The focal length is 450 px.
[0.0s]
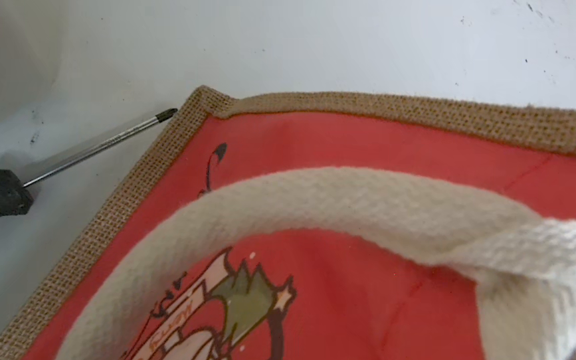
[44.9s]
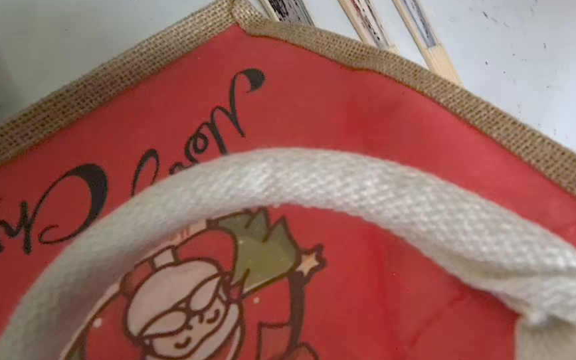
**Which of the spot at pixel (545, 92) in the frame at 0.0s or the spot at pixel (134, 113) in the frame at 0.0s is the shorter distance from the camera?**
The spot at pixel (134, 113) in the frame at 0.0s.

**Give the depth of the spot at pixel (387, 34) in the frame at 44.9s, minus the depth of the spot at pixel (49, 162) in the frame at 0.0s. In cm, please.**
9.8 cm.

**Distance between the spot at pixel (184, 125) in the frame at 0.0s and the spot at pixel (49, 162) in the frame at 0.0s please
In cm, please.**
8.6 cm.

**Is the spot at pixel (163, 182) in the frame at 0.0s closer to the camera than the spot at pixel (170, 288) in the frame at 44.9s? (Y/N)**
N.

